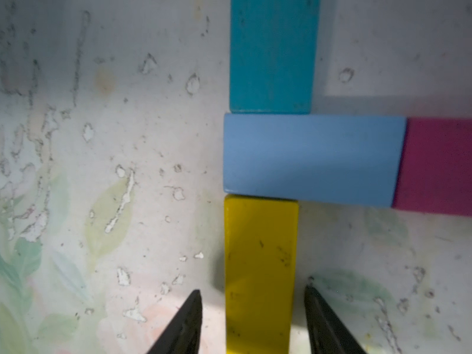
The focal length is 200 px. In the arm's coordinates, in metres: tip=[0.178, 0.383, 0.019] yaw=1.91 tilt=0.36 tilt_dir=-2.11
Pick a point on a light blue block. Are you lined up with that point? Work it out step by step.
Light blue block: at (311, 160)
Where the gripper would land: (256, 295)
Offset right in the image ≈ 0.021 m
Offset up in the image ≈ 0.062 m
Image right, in the arm's axes = (cos(yaw), sin(yaw)) = (cos(1.91), sin(1.91)) = (-0.333, 0.943)
Image up, in the arm's axes = (-sin(yaw), cos(yaw)) = (-0.943, -0.333)
Move = offset right × image right + offset up × image up = 0.021 × (-0.333, 0.943) + 0.062 × (-0.943, -0.333) = (-0.065, -0.001) m
Target = tip + move = (0.178, 0.383) + (-0.065, -0.001) = (0.113, 0.382) m
Distance to move = √((-0.065)² + (-0.001)²) = 0.065 m
Lined up (within 0.02 m)? 0.065 ≥ 0.02, so no
